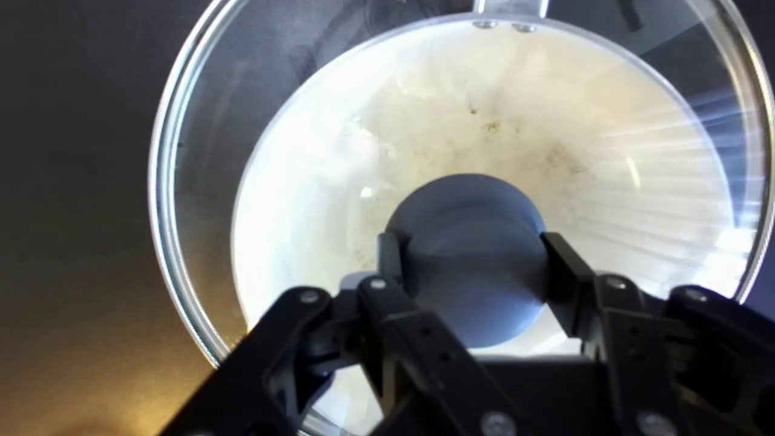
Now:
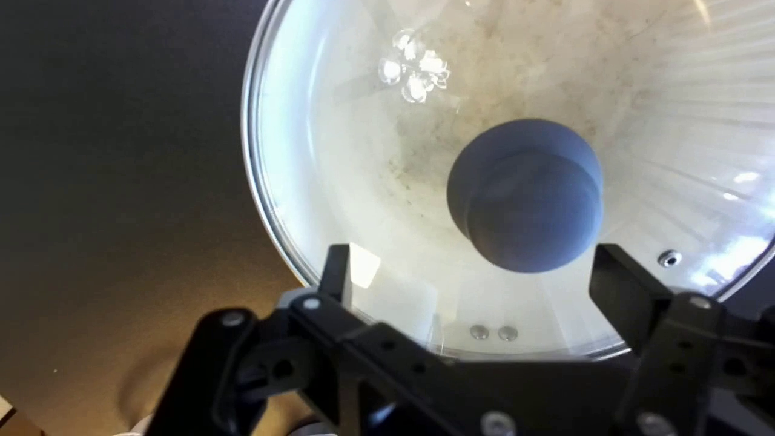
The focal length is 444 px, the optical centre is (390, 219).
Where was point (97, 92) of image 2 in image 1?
[88, 184]
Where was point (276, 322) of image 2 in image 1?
on the gripper
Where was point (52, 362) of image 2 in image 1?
out of view
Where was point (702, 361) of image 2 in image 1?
on the gripper
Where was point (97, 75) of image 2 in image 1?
[91, 170]
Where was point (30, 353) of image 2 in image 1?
out of view
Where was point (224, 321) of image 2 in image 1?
on the gripper
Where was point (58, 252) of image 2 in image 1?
[8, 316]
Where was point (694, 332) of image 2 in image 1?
on the gripper
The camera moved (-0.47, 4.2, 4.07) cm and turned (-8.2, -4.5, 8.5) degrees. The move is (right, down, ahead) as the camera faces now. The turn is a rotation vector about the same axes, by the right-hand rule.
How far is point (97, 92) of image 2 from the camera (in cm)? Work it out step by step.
Same point in image 1: (88, 184)
Lens distortion: small
Without the rotation = (88, 184) rotated by (8.2, 4.5, -8.5) degrees = (126, 164)
Parallax in y = 164 - 92 = 72 px
Pixels from centre = 164 - 219 = -55 px
Depth = (focal length · move down - pixels from centre · move ahead) / parallax = (444 · 4.2 - (-55) · 4.07) / 72 = (1864.8 - (-223.85)) / 72 = 2088.65 / 72 = 29.0 cm
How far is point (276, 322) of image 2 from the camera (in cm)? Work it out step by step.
Same point in image 1: it moves with the camera, so can't triangulate
Depth ≈ 11.5 cm
